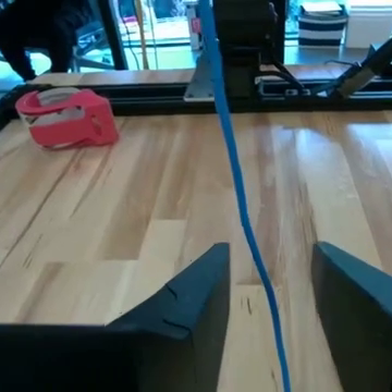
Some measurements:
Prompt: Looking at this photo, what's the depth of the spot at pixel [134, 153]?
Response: 48.1 centimeters.

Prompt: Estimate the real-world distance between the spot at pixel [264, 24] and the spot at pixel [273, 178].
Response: 20.3 centimeters.

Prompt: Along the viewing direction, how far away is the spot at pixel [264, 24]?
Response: 44.6 centimeters.

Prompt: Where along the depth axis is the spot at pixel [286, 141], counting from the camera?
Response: 46.2 centimeters.

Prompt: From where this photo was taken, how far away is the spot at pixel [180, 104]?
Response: 54.3 centimeters.

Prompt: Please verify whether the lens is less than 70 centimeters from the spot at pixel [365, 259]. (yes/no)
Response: Yes.

